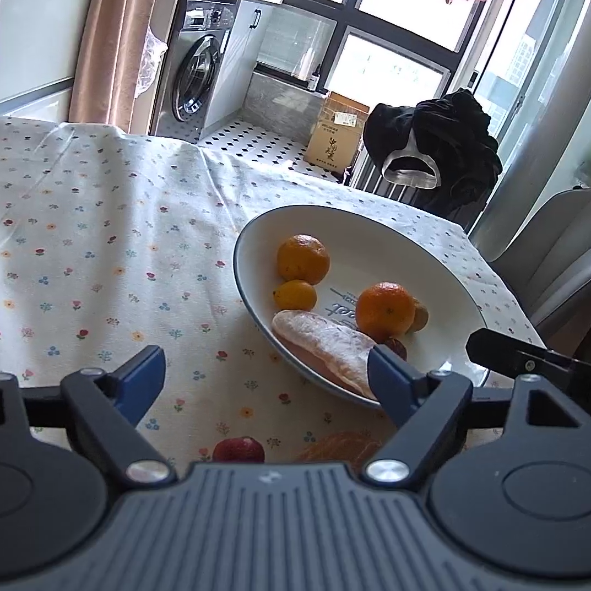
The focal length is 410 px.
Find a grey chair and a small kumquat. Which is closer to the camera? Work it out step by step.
Grey chair: pixel (587, 245), depth ≈ 87.2 cm
Small kumquat: pixel (295, 295), depth ≈ 27.5 cm
Depths: 27.5 < 87.2
Closer: small kumquat
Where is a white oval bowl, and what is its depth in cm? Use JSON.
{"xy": [374, 254], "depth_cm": 35.8}
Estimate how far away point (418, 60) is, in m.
2.383
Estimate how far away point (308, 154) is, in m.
2.494
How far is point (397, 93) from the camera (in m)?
2.579
